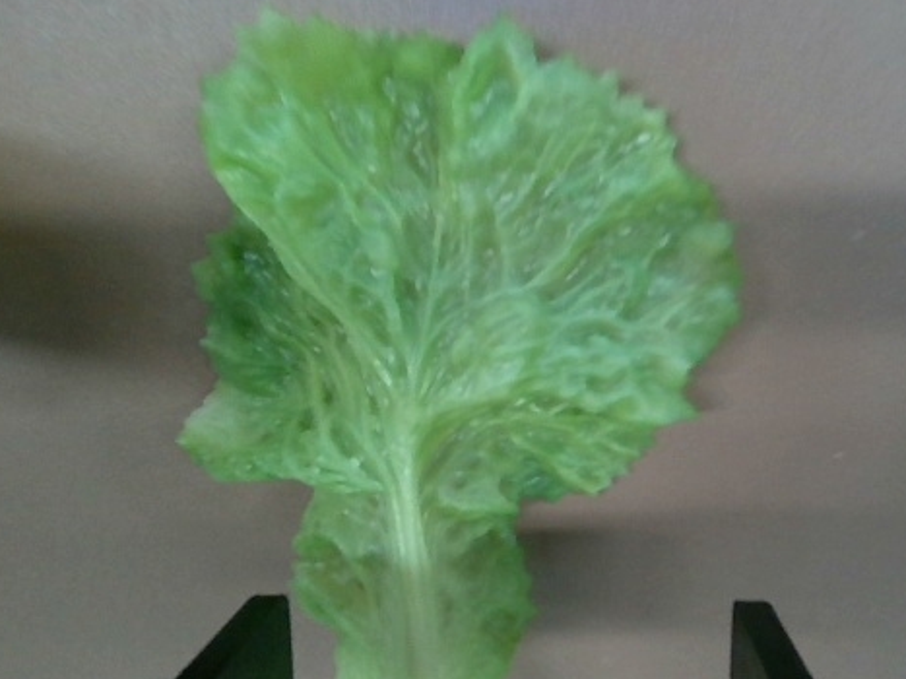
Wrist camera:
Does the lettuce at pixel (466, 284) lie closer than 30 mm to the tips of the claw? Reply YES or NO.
NO.

